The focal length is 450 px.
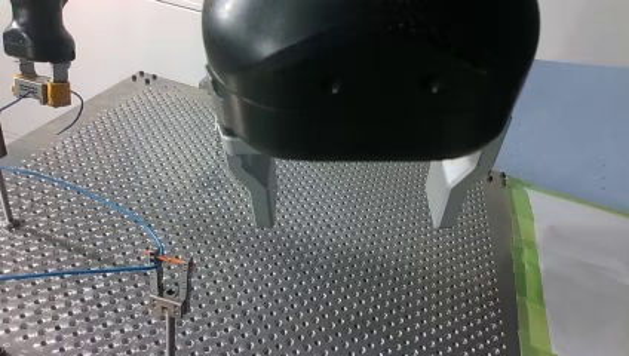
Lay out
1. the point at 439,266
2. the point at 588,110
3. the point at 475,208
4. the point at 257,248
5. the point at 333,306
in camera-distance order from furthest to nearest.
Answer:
the point at 588,110 → the point at 475,208 → the point at 439,266 → the point at 257,248 → the point at 333,306

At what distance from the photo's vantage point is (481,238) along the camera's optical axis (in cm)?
74.3

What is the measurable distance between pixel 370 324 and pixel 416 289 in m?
0.098

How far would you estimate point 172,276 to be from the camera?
1.787ft

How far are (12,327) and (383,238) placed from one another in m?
0.478

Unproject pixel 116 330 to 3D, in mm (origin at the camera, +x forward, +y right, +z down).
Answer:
(479, -213, 150)

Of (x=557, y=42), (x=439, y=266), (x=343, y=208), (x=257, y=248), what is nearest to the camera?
(x=257, y=248)

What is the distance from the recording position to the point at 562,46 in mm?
1303

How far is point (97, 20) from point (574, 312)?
1614mm

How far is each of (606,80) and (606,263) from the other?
0.674m

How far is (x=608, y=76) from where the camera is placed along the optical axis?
1.224 meters

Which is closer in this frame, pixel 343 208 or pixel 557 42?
pixel 343 208

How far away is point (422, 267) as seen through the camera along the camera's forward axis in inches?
25.80

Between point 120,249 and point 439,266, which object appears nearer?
point 120,249

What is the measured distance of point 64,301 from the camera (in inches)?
19.46

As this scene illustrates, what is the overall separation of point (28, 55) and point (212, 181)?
297 mm

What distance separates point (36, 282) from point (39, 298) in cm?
2.5

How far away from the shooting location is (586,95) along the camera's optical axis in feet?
3.930

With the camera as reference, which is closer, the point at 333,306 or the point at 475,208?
the point at 333,306

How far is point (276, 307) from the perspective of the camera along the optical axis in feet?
1.788

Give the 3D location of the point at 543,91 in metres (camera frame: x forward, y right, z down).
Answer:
(1.223, 0.609, -0.261)

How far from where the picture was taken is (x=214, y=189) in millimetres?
712

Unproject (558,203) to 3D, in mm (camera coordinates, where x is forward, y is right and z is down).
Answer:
(895, 475, 32)
